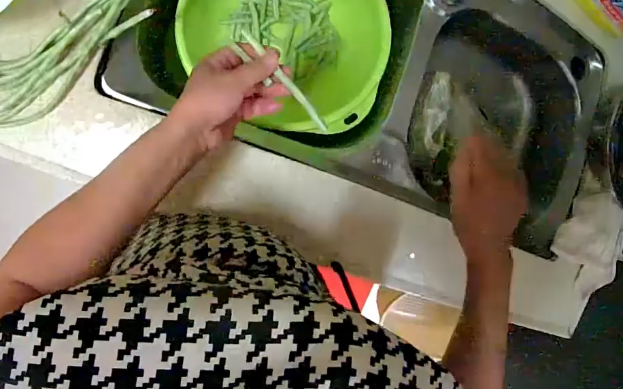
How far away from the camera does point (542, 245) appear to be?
610 millimetres

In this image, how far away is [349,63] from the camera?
68.0cm

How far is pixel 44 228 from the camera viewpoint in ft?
0.972

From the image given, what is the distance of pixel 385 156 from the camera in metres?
0.570

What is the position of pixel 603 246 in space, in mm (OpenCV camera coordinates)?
(517, 85, 594)

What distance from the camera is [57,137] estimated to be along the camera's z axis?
1.475 feet

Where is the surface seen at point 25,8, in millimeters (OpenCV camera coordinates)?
(-369, -256, 417)

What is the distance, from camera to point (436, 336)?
600 mm

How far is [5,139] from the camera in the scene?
1.423 feet

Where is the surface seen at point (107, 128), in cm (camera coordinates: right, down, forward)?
(-24.8, -8.3, 46.3)

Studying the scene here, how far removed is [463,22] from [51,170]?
64.2 centimetres

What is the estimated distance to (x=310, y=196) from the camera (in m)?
0.516

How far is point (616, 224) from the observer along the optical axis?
58.5cm
